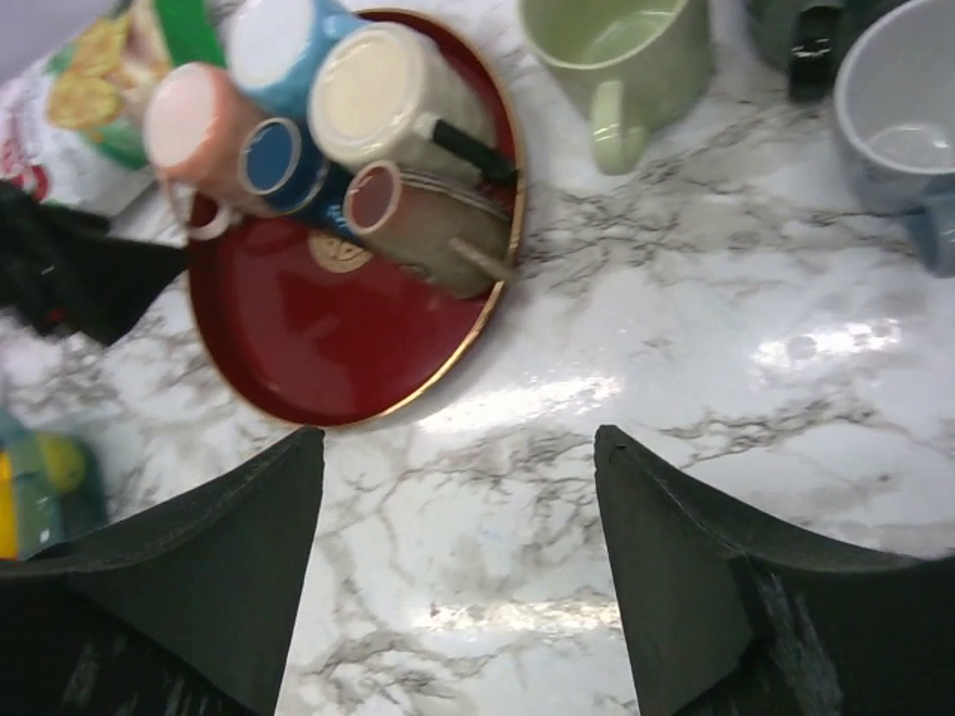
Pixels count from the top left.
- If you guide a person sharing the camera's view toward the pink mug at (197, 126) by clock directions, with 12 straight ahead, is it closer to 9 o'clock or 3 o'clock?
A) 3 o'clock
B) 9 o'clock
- B) 9 o'clock
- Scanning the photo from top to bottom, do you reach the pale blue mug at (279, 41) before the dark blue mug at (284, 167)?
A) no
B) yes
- B) yes
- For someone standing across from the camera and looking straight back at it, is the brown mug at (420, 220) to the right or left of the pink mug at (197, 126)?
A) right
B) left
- B) left
